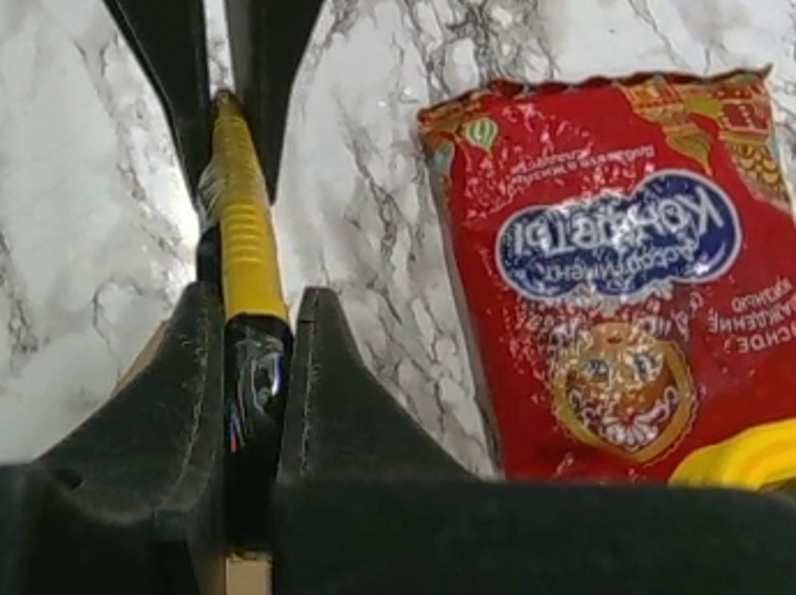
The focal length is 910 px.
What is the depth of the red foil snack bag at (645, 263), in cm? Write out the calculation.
True span ≈ 18.0 cm
Edge pixels: (465, 311), (793, 225)
Apparent span = sqrt((793 - 465)^2 + (311 - 225)^2) = 339 px
Distance from the camera = focal length * true span / apparent span = 910 * 18.0 / 339 = 48.3 cm
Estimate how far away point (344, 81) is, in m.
0.528
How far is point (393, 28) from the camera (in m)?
0.547
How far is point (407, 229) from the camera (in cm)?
50.2
